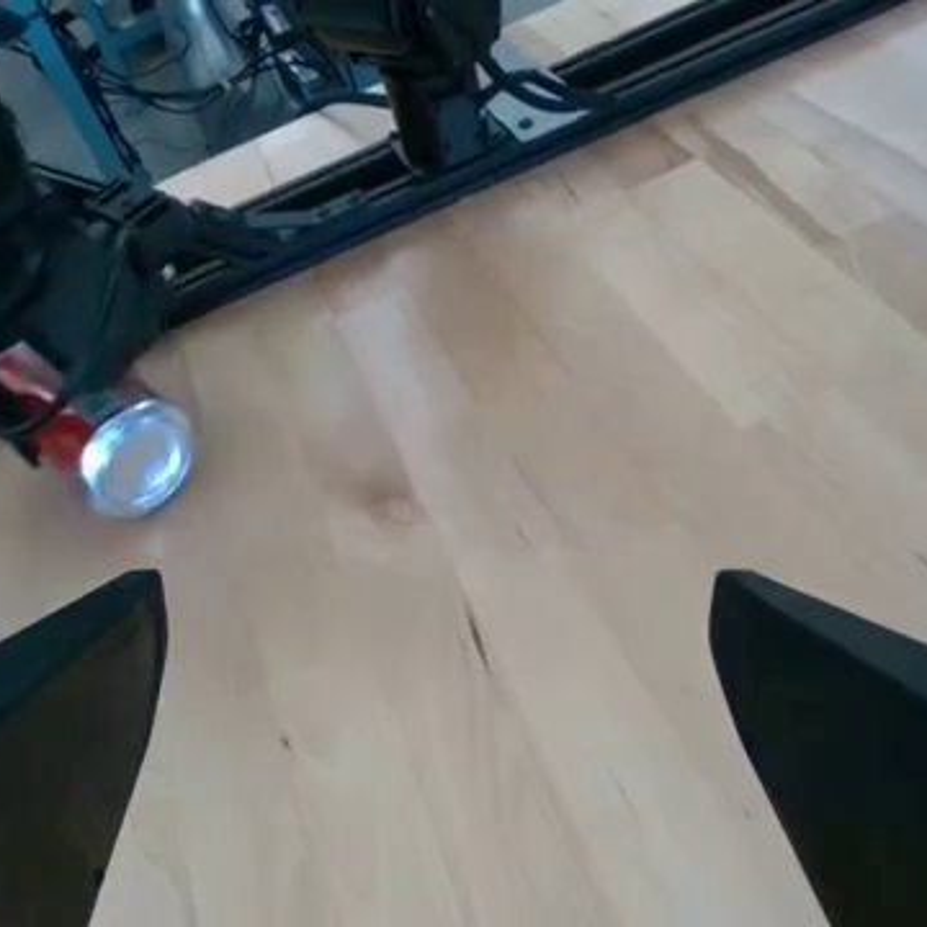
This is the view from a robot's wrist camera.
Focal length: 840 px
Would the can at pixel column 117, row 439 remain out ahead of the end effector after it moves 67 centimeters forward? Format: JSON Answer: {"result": false}
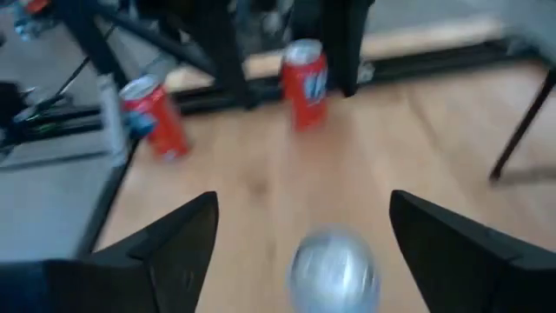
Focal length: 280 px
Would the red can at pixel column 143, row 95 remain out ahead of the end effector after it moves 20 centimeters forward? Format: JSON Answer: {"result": true}
